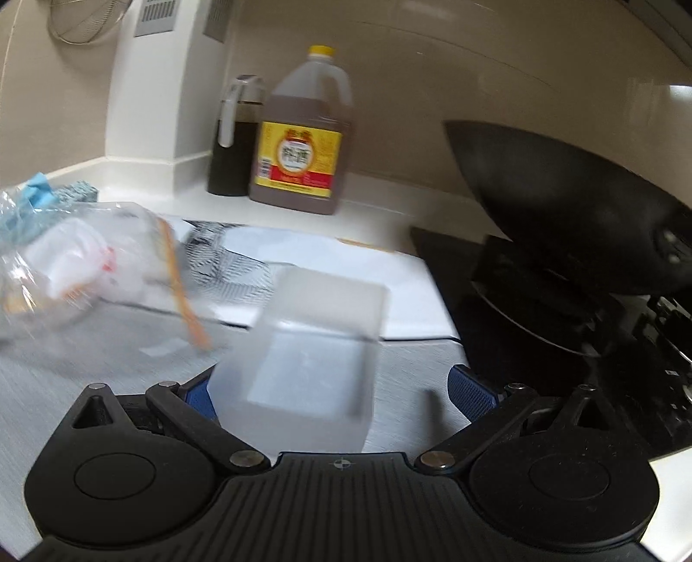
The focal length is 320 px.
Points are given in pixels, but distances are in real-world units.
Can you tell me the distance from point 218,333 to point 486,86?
574 millimetres

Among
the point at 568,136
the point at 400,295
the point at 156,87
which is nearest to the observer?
the point at 400,295

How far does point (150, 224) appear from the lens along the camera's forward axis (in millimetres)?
233

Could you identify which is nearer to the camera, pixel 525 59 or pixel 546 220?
pixel 546 220

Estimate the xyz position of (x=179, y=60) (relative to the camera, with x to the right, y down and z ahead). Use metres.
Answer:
(-0.241, -0.331, 0.336)

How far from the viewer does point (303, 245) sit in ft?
0.968

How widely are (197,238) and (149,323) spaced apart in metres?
0.121

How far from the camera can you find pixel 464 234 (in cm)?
54.1

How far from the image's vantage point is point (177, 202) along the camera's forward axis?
41.8 cm

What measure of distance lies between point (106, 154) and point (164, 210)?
7.59 inches

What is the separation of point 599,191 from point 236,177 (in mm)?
470

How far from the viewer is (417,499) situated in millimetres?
45

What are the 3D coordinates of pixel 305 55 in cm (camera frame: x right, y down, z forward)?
(-6.9, -40.0, 44.9)

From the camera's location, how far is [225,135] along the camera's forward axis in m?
0.412

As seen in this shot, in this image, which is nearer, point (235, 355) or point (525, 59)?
point (235, 355)

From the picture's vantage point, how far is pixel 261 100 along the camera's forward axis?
1.420ft

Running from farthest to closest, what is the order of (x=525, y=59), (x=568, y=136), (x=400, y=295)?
(x=568, y=136), (x=525, y=59), (x=400, y=295)

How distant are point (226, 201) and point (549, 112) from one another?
1.991 ft

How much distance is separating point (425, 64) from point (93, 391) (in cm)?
59.8

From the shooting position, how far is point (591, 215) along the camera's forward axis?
6.76 inches

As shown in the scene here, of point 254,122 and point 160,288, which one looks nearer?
point 160,288

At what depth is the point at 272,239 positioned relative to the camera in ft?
0.963

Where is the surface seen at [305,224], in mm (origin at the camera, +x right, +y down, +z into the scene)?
(-53, -86, 425)
